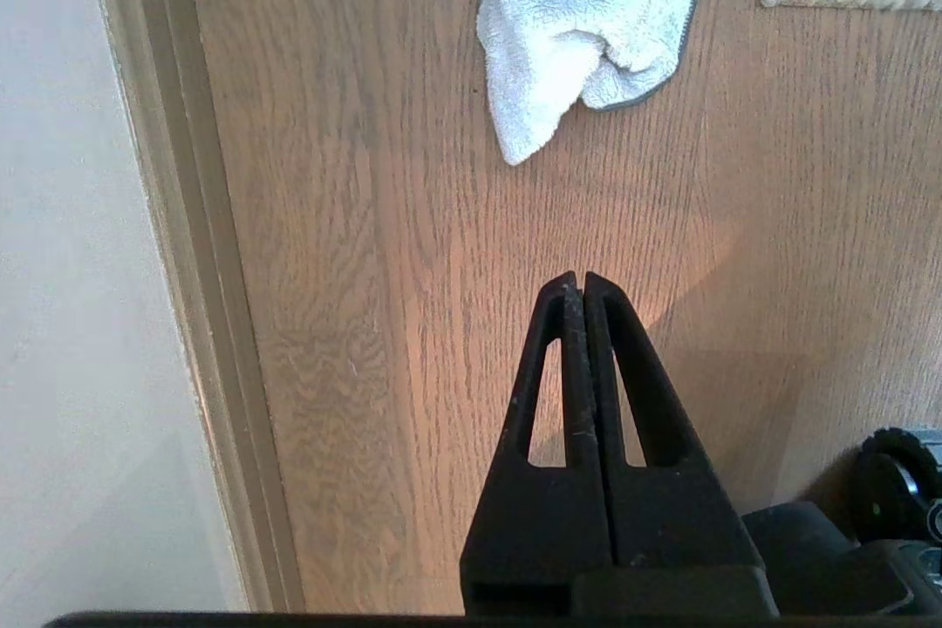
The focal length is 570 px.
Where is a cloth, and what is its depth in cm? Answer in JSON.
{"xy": [579, 66], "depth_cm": 36.2}
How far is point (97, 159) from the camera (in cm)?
33.5
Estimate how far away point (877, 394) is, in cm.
52.4
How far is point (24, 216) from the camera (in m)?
0.291
